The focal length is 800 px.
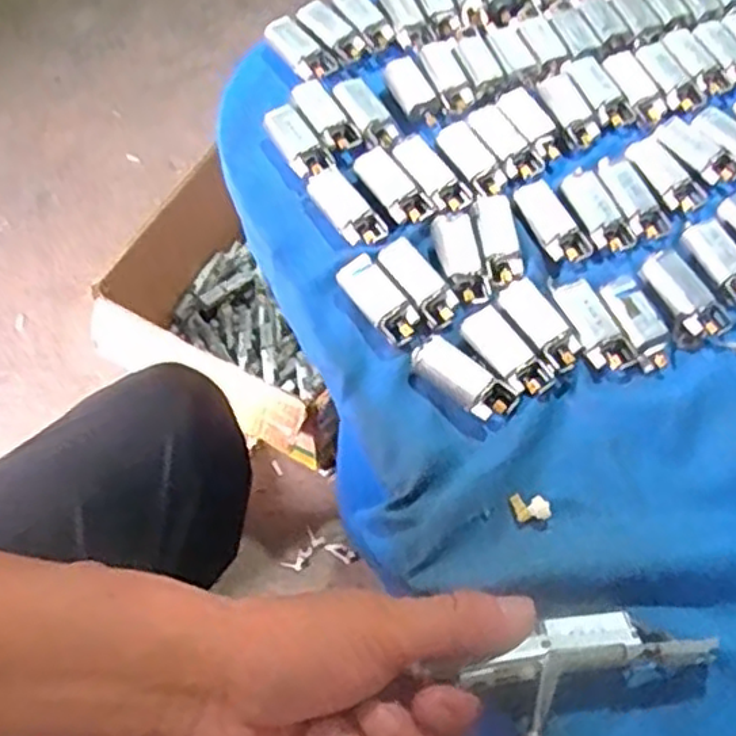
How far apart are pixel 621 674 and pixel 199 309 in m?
0.851

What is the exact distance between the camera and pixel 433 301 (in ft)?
1.217

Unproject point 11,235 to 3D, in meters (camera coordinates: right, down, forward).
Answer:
(-0.520, -0.194, 1.167)

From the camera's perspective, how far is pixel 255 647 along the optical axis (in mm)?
270

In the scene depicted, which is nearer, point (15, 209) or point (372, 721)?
point (372, 721)

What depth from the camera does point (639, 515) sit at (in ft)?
1.101

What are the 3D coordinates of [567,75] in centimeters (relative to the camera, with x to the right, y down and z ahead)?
(10.9, -16.0, 43.1)

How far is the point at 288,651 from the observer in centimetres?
26.9

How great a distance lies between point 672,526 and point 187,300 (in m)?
0.834

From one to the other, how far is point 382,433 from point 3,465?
0.899 ft

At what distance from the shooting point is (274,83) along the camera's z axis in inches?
16.80

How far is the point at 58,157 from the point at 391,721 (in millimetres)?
1183

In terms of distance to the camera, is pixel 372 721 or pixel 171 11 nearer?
pixel 372 721

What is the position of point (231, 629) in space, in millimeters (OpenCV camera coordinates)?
(-47, 90, 273)

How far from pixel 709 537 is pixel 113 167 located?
1.122m

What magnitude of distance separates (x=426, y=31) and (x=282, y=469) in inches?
25.97

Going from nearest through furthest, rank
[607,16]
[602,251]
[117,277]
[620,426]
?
[620,426] < [602,251] < [607,16] < [117,277]

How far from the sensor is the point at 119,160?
1.242 m

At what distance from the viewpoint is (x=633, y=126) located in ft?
1.384

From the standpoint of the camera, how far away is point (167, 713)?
270 millimetres

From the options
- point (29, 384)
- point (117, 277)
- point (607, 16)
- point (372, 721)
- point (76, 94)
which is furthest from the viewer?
point (76, 94)

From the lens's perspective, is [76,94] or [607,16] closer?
[607,16]

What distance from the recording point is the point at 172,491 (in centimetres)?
50.9
